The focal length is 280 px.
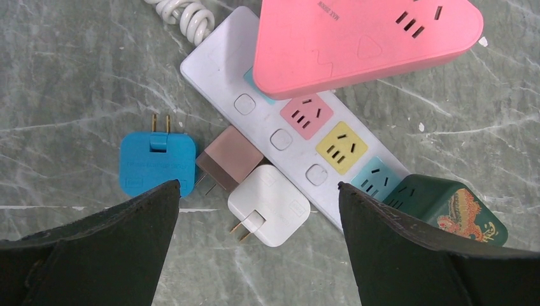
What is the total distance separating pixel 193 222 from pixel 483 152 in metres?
0.294

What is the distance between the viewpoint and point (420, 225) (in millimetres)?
90

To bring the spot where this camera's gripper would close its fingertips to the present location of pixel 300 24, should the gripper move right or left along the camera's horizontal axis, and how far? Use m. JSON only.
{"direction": "right", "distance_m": 0.026}

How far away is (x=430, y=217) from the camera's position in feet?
0.585

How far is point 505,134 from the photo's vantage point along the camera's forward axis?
0.274 m

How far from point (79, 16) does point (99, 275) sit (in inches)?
10.32

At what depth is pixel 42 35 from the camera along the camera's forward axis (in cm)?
24.5

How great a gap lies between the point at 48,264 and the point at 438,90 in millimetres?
313

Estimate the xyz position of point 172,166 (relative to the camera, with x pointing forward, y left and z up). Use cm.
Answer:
(23.7, 8.3, -1.0)

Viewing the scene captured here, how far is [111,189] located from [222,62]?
0.500 feet

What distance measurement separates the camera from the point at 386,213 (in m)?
0.099

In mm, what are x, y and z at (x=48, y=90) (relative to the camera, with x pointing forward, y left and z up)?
(246, 199, 58)

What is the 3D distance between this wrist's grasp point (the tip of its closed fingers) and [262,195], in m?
0.095

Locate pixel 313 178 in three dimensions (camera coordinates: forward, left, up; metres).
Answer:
(0.230, -0.037, -0.020)

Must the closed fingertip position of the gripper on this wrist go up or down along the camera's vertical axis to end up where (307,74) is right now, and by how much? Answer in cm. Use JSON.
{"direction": "up", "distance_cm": 6.7}

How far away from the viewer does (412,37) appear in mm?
158

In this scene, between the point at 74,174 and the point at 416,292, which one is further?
the point at 74,174

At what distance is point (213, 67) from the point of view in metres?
0.225

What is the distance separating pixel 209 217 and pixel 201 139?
2.84 inches

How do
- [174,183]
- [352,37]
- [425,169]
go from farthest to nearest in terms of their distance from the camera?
[425,169]
[352,37]
[174,183]

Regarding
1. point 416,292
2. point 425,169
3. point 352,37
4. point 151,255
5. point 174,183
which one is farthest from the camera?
point 425,169

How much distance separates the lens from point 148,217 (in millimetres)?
111

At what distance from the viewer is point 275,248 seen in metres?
0.261

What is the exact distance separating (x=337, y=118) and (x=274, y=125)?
5.3cm

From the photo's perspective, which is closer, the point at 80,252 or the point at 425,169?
the point at 80,252

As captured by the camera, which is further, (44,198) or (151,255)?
(44,198)

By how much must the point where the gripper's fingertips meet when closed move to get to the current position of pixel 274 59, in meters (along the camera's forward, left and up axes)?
(0.026, -0.010, 0.078)
